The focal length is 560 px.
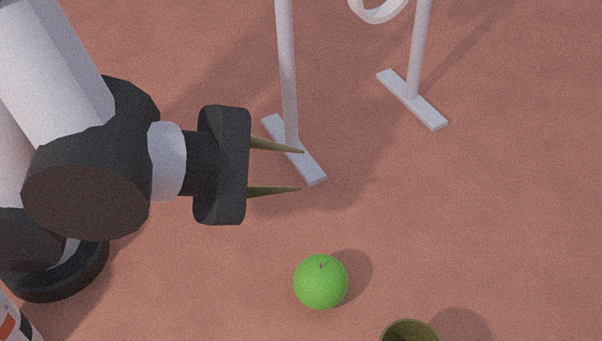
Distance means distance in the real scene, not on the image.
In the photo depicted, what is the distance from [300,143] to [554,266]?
0.40 metres

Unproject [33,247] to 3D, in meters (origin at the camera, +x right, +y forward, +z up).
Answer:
(-0.305, 0.636, -0.088)

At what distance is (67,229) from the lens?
500 mm

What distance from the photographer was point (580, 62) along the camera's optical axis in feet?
3.27

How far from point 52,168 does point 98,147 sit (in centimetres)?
3.9

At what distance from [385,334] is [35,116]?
1.296 ft

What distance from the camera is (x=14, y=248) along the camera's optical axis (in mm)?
634

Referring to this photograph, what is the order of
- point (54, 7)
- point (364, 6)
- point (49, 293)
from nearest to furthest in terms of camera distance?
point (54, 7), point (49, 293), point (364, 6)

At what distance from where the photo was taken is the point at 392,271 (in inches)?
28.42

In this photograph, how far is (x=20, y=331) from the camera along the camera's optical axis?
60.5cm

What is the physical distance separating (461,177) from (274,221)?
0.28m

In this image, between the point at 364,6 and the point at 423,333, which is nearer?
the point at 423,333

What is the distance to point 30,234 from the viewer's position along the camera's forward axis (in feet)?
2.02

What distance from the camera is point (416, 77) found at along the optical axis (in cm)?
89.3

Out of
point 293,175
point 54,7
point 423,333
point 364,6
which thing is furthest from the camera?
point 364,6

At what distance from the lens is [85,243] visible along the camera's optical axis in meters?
0.72

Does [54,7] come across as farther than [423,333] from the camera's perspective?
No

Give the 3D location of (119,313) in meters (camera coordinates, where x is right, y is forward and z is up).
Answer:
(-0.226, 0.695, -0.178)

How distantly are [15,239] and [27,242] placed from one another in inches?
0.51

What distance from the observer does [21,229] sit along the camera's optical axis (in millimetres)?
609

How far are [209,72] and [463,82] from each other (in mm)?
451

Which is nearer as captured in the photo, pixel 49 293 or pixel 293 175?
pixel 49 293

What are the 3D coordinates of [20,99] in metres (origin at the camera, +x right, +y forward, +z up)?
(-0.225, 0.448, 0.057)
